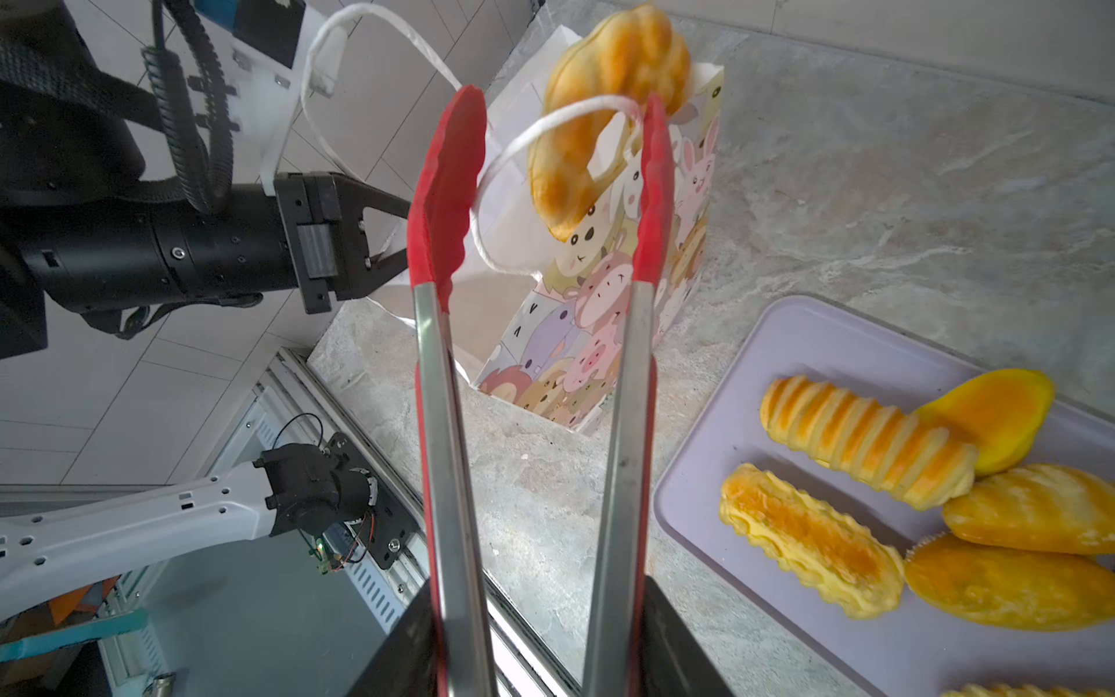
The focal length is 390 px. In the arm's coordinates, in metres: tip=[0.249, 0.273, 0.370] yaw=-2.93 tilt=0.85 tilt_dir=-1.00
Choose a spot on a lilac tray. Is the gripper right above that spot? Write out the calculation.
Lilac tray: at (915, 651)
Spot straight below the gripper: (532, 601)
Error right in the picture ≈ 0.196 m
Error up in the picture ≈ -0.085 m
Picture right, in the arm's axes = (cos(yaw), sin(yaw)) = (cos(-2.93), sin(-2.93)) = (-0.978, -0.210)
Picture up, in the arm's axes = (-sin(yaw), cos(yaw)) = (0.210, -0.978)
Move = error right * picture right + error up * picture up = 0.196 * (-0.978, -0.210) + (-0.085) * (0.210, -0.978) = (-0.210, 0.042) m
New position = tip + move = (0.249, 0.273) + (-0.210, 0.042) = (0.039, 0.315) m
Distance to move = sqrt((-0.210)^2 + 0.042^2) = 0.214 m
Lined up (within 0.02 m)? 0.214 >= 0.02, so no
